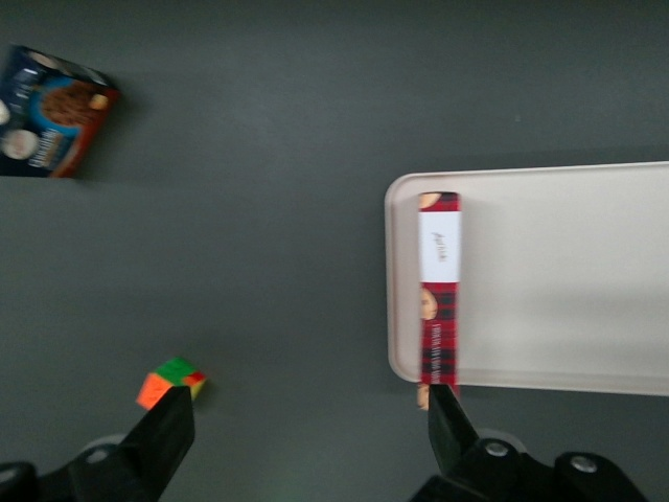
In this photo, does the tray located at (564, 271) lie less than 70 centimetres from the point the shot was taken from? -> Yes
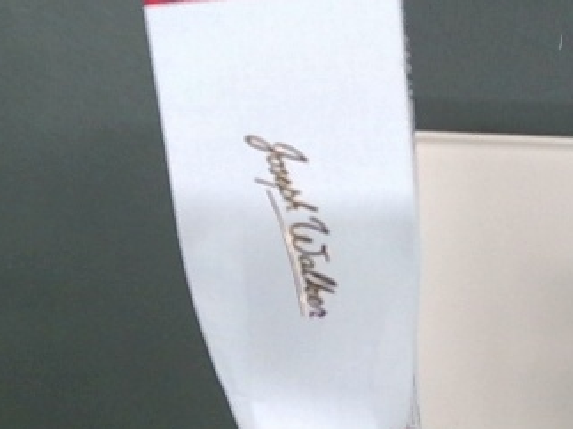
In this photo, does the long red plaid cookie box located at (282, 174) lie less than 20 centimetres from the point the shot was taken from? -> Yes
